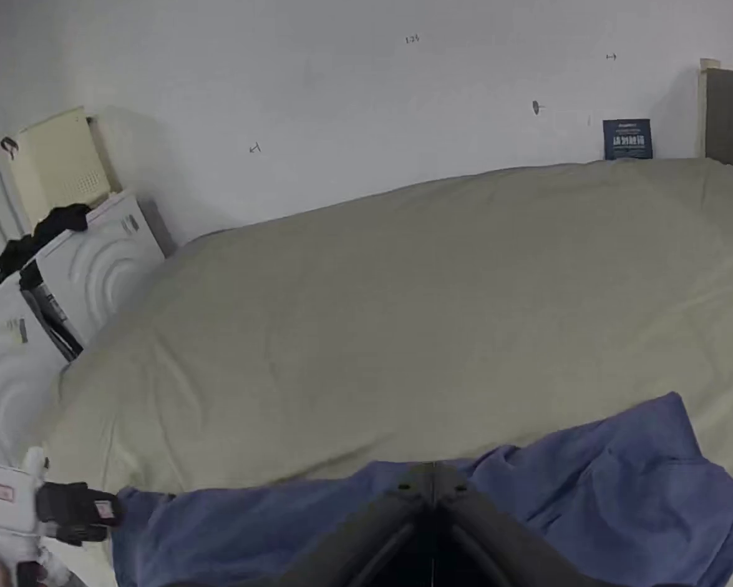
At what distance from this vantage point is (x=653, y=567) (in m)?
0.12

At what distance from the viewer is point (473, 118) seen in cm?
100.2

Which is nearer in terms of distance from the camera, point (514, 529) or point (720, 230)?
point (514, 529)

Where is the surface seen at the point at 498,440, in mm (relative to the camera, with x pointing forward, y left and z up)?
(304, -123, -142)

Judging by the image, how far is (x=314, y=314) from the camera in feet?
1.97

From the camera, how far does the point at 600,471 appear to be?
19.2cm

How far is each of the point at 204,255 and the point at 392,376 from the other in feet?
3.19

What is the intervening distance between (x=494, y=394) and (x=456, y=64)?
1.00 meters

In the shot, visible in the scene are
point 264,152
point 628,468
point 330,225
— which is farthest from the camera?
point 264,152

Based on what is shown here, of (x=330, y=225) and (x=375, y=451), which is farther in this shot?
(x=330, y=225)

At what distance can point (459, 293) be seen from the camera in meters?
0.52

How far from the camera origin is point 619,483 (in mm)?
179

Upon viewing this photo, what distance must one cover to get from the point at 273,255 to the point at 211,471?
626 millimetres

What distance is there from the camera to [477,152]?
1.06 m

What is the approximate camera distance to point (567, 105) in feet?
2.92

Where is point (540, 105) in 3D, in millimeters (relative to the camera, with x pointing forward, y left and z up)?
(917, -514, 603)

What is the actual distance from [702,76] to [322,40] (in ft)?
4.04

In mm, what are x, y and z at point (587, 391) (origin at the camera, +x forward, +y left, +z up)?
(307, -225, -101)

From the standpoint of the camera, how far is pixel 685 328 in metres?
0.31

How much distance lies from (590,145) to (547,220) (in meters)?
0.58

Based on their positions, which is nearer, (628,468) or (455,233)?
(628,468)

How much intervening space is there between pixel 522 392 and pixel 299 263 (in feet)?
1.96

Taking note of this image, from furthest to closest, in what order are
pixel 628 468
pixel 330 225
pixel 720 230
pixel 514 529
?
pixel 330 225 > pixel 720 230 > pixel 628 468 > pixel 514 529
